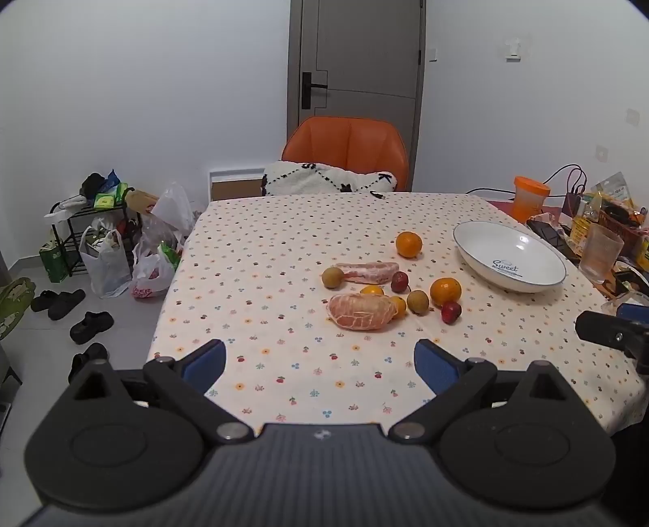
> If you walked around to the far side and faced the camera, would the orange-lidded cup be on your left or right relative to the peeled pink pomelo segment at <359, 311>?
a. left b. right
a
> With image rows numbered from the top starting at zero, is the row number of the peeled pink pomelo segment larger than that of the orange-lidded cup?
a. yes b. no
a
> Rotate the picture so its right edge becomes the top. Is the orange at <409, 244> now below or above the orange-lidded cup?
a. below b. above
a
